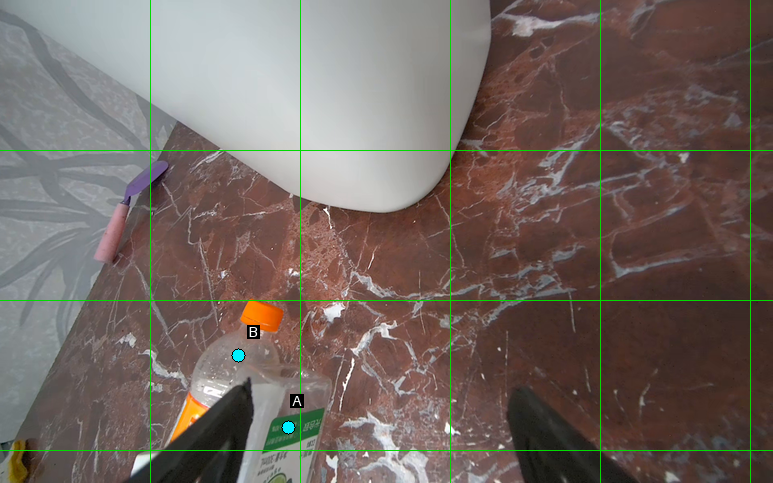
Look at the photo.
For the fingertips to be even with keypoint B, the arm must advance 3.3 inches.
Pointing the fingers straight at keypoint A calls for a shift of 2.1 inches to the left and 3.3 inches down.
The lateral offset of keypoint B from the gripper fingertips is 3.9 inches to the left.
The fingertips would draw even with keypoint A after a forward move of 1.6 inches.
